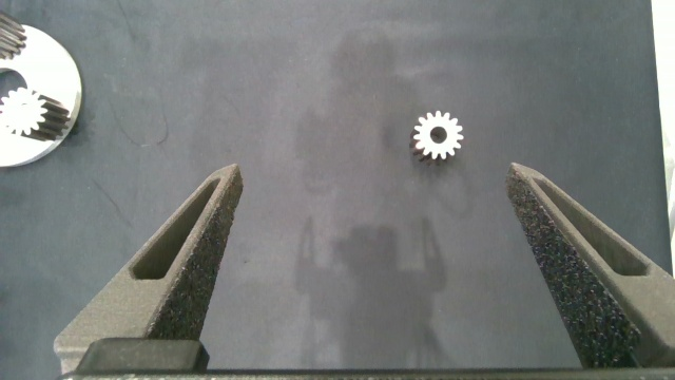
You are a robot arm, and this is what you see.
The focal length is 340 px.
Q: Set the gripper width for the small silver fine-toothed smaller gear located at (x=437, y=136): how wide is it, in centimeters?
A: Probably around 4.0 cm.
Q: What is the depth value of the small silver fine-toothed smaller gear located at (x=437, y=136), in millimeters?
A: 302 mm or so.
